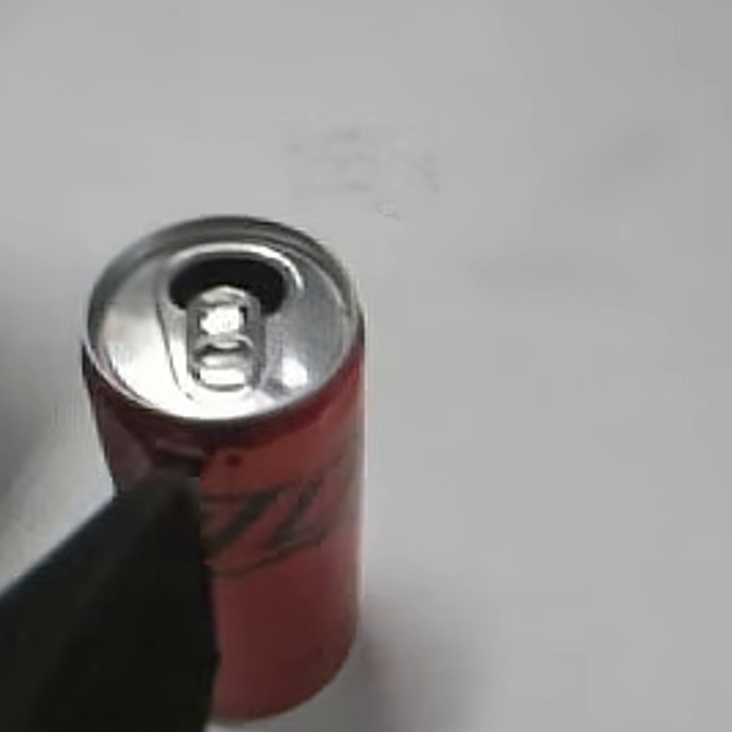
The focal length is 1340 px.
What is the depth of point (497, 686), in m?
0.35
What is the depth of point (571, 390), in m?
0.42
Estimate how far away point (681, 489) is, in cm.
39.9
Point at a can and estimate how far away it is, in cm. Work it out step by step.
Position in the image: (226, 324)
Edge pixels: (111, 468), (360, 468)
Apparent size = 360 - 111 = 249 px
Actual size ~ 5.1 cm
Distance = focal length * actual size / apparent size = 1340 * 5.1 / 249 = 27.4 cm
